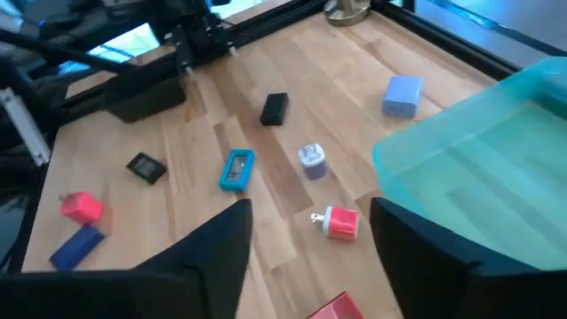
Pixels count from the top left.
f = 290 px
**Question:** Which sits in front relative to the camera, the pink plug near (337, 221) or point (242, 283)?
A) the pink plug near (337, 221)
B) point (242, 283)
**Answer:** B) point (242, 283)

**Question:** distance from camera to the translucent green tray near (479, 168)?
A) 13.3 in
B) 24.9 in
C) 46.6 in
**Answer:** A) 13.3 in

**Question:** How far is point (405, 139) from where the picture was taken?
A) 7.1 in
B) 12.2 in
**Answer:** B) 12.2 in

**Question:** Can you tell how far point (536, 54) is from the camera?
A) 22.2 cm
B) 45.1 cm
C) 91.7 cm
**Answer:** B) 45.1 cm

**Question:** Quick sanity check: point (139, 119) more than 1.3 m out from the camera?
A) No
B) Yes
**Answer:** A) No

